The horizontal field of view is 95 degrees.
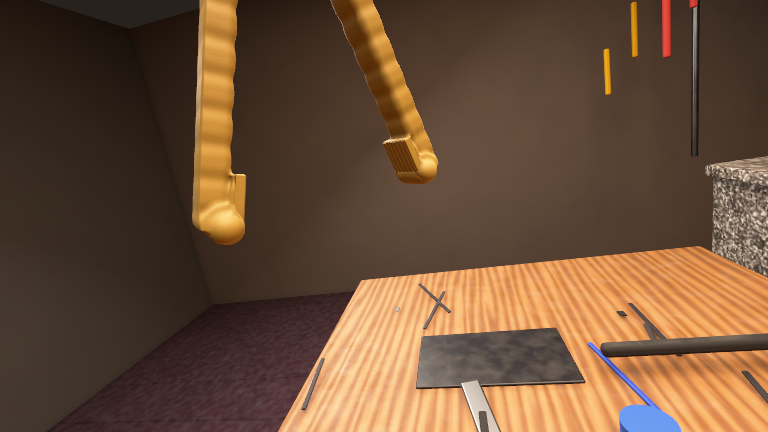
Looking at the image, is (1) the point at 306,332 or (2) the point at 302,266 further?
(2) the point at 302,266

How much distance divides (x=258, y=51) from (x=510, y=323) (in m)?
2.978

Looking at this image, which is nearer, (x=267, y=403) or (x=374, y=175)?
(x=267, y=403)

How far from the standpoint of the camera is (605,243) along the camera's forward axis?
2918mm

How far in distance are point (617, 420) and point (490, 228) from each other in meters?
2.429

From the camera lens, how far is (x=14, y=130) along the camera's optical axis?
2.213 metres

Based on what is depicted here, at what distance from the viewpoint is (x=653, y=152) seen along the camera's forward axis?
106.33 inches

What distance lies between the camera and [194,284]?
3.504 metres

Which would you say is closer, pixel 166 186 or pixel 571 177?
pixel 571 177

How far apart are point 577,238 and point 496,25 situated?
1.814 meters

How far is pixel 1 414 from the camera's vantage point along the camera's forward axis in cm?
197.5

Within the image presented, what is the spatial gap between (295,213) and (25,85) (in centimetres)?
199.1

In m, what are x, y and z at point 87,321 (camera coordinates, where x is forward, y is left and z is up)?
(2.482, 2.078, -0.739)

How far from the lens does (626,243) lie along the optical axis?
113.80 inches

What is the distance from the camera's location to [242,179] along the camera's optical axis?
0.705 ft

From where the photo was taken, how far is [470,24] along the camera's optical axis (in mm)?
2699

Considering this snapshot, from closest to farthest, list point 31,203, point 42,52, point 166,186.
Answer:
point 31,203 < point 42,52 < point 166,186

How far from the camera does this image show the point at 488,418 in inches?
28.43

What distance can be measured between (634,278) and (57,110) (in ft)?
11.507

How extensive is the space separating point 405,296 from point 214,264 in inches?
113.33

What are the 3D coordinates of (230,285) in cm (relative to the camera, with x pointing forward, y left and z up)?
(362.6, 157.1, -71.2)

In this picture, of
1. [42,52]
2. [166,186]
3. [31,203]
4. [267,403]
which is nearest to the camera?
[267,403]

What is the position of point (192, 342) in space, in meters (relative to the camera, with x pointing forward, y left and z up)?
(2.965, 1.603, -1.059)
